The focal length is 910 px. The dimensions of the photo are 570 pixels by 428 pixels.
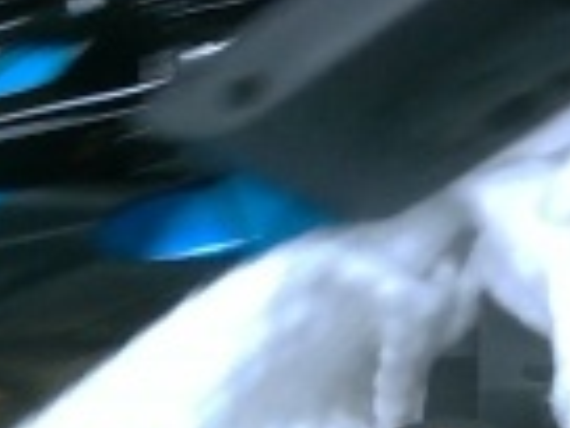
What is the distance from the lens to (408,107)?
7.6 centimetres

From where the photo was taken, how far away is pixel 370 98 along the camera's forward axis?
0.074 m

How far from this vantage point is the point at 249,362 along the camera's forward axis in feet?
0.250

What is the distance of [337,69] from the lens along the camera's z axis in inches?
2.82

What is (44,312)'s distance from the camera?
0.304 ft

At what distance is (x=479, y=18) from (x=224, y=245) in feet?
0.123

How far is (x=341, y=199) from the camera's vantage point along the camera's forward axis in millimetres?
77

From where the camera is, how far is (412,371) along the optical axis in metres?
0.083

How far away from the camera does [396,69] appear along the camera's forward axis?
72 mm

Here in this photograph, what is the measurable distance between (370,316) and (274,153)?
1.7 cm

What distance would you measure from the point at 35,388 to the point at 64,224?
0.020 metres

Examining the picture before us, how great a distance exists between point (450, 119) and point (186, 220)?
3.2 cm

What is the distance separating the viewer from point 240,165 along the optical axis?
79mm

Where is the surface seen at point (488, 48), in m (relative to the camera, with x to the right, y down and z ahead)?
(0.016, -0.013, 0.072)

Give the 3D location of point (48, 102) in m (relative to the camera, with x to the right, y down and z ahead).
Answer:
(-0.022, -0.011, 0.097)

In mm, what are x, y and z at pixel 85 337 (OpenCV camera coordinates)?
(-19, 13, 99)
